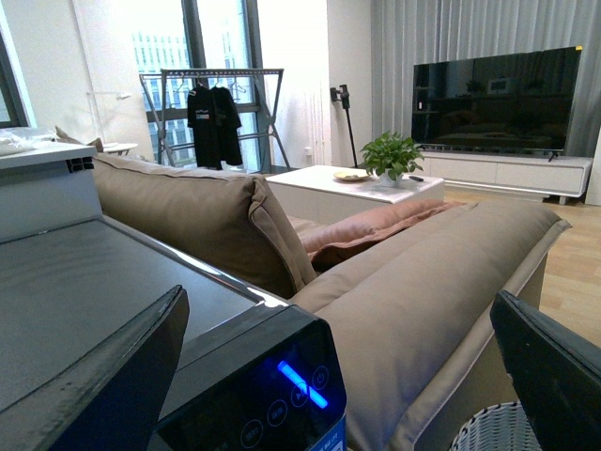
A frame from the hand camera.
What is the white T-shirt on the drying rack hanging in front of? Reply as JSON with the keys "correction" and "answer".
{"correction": "The clothing on the rack is black, not white.", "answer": "a window"}
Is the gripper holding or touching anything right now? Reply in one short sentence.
No, the gripper's jaws are open and don't appear to be holding anything.
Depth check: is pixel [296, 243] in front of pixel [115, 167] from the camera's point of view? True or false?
true
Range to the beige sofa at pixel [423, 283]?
641 millimeters
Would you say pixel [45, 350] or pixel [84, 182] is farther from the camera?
pixel [84, 182]
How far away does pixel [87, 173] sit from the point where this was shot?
663 millimeters
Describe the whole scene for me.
This is a bright living room with a tan sofa in the middle, seen from beside a grey surface. Beyond the sofa are a low white table with a leafy plant, a clothes rack by the window, and a large television above a white cabinet. Dark gripper jaws frame the view, with a black device showing a blue light between them.
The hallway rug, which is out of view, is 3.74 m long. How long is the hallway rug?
3.74 m
